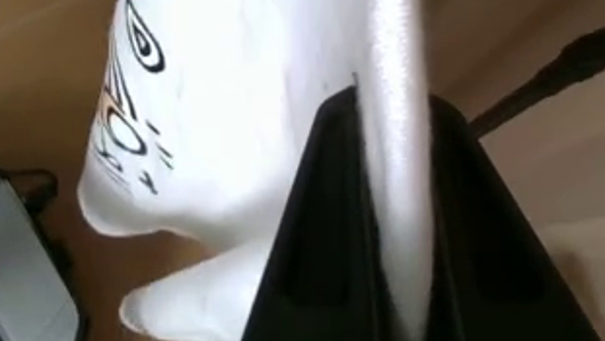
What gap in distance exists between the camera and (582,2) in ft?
2.376

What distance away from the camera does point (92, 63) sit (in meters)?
1.177

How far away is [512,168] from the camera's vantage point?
40.90 inches

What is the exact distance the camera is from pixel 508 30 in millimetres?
872

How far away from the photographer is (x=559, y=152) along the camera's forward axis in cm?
90.8

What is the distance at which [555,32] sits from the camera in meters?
0.791

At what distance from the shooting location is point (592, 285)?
3.292ft

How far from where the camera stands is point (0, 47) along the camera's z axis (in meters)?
1.147

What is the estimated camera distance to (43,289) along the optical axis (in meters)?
0.889
